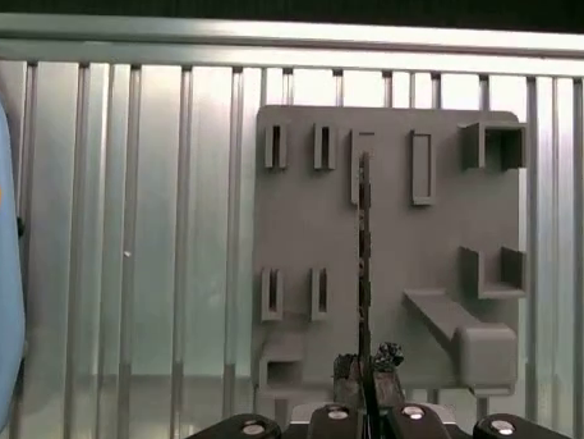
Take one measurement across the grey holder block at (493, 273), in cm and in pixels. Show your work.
True size ≈ 4.6 cm
Edges: (461, 273), (527, 273)
Apparent size = 527 - 461 = 66 px
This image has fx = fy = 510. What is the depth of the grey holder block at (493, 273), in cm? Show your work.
Distance from the camera = focal length × true size / apparent size = 510 × 4.6 / 66 = 35.5 cm
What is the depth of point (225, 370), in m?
0.387
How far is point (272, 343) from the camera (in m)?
0.368
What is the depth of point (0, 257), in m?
0.349
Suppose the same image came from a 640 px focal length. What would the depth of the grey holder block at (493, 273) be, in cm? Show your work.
Distance from the camera = focal length × true size / apparent size = 640 × 4.6 / 66 = 44.6 cm
